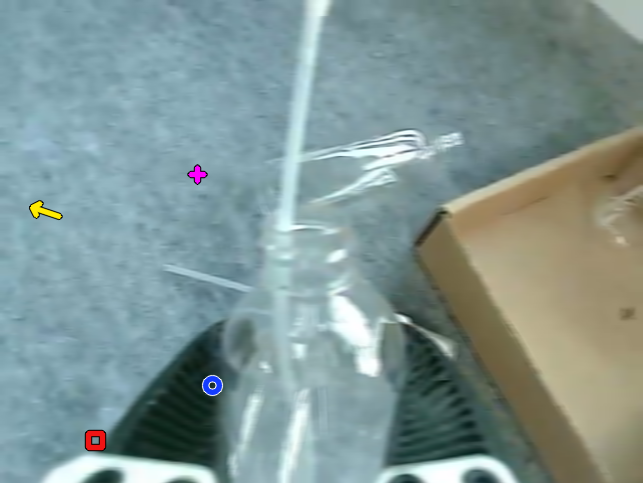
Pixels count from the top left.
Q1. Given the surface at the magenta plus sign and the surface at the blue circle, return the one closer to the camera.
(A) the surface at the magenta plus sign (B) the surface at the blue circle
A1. B

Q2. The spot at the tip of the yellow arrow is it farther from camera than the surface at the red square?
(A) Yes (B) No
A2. A

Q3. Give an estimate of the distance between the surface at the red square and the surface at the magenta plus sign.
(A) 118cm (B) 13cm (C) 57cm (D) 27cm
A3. B

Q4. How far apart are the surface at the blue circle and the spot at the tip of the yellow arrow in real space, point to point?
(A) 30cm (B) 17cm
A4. B

